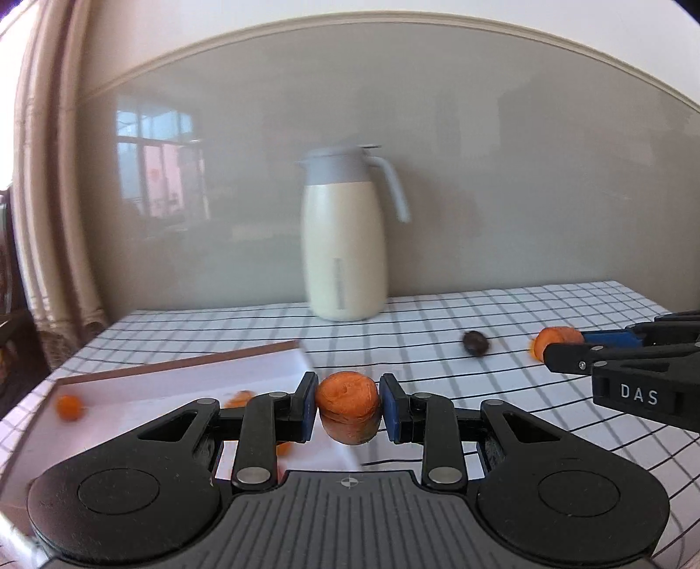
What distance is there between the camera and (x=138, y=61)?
1.506 feet

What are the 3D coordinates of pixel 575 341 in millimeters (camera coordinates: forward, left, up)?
(170, -143, -25)

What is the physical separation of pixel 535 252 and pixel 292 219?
48.8 cm

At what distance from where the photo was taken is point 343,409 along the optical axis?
4.97 inches

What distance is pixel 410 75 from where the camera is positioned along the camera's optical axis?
48.7cm

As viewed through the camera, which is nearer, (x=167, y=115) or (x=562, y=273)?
(x=167, y=115)

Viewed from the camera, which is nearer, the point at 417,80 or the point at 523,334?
the point at 523,334

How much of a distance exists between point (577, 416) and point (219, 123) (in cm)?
70.8

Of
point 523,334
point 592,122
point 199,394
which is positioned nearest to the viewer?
point 199,394

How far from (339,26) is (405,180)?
34.0 cm

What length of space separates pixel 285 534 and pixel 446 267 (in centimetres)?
60.3

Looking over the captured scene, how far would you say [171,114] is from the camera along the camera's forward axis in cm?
50.6

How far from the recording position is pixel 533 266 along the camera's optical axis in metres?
0.60

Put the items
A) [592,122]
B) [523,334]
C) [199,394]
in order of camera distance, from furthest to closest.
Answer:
[592,122], [523,334], [199,394]

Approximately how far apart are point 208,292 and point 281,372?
346 millimetres

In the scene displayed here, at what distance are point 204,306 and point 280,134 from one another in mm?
376

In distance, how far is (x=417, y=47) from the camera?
465mm

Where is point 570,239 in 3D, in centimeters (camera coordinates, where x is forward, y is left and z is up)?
(58.0, -47.3, 13.4)

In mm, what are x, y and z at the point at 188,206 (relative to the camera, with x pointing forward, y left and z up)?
(570, 318, 188)

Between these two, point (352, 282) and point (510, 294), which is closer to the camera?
point (352, 282)

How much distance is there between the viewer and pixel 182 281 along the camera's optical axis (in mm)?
620

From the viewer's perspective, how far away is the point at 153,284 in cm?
62.3

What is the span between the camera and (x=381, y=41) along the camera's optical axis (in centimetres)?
46.4
